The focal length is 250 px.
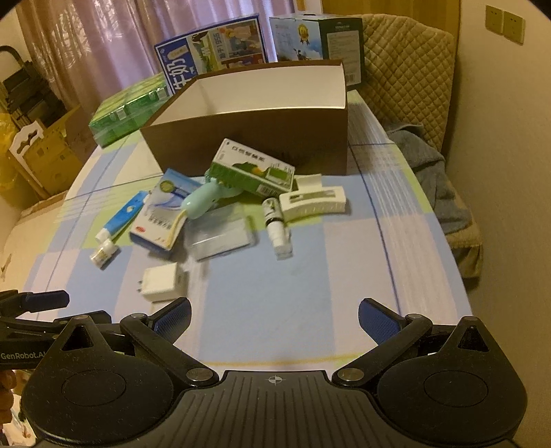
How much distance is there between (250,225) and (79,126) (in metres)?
1.34

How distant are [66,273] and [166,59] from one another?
1.863ft

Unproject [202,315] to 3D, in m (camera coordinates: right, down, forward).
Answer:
(-0.086, 0.090, 0.286)

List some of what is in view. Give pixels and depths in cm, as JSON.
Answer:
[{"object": "green box", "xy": [252, 169], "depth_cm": 33.9}, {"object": "grey towel", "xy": [430, 172], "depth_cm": 67.4}, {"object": "white clip", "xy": [311, 202], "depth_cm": 32.6}, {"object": "quilted chair", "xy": [409, 79], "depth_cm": 63.4}, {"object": "spray bottle", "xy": [276, 224], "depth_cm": 32.3}, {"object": "open brown box", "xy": [262, 134], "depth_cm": 35.0}]

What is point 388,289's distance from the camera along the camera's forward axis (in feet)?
0.87

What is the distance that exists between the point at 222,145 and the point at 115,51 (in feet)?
5.38

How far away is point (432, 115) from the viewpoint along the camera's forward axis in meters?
0.71

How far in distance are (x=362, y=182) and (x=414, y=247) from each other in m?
0.13

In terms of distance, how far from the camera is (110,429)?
0.106 ft

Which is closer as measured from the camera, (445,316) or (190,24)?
(445,316)

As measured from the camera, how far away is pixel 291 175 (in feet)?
1.20

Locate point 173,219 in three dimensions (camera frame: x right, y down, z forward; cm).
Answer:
(-13.8, -2.6, 33.0)

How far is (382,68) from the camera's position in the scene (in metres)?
0.61

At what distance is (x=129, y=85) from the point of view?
1338mm

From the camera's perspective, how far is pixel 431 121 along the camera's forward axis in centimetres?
72.4

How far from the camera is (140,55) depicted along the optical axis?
1.18m

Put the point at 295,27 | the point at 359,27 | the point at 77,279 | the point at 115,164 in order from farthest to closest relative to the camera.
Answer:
the point at 115,164 → the point at 295,27 → the point at 359,27 → the point at 77,279

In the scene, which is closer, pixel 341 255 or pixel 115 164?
pixel 341 255
